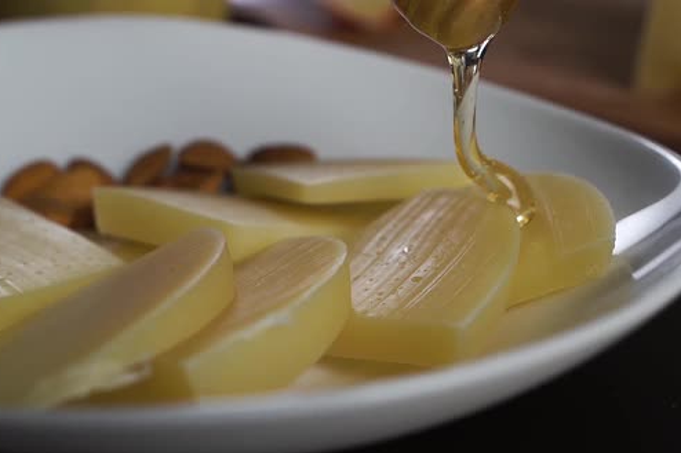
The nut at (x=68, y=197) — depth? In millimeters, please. 464 mm
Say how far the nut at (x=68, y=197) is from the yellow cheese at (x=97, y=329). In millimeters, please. 150 mm
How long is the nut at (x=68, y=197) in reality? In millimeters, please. 23 mm
